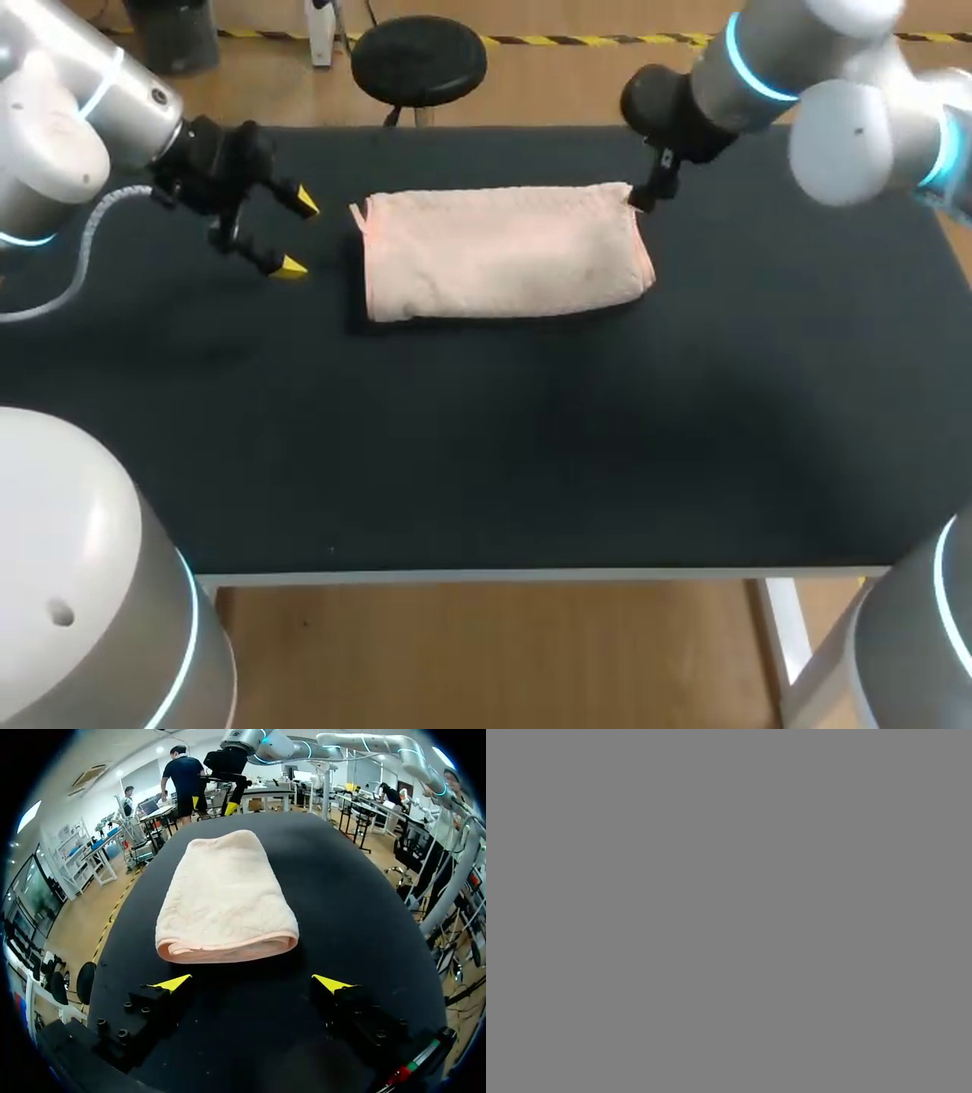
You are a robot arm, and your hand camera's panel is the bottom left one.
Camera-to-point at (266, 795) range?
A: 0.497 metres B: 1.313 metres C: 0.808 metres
B
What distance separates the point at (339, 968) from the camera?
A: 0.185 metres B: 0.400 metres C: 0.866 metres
A
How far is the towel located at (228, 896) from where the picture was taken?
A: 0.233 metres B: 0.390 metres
A
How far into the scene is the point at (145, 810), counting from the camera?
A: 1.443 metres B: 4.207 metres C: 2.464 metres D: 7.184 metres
A
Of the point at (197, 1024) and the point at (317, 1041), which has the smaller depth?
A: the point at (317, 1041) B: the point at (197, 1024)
A
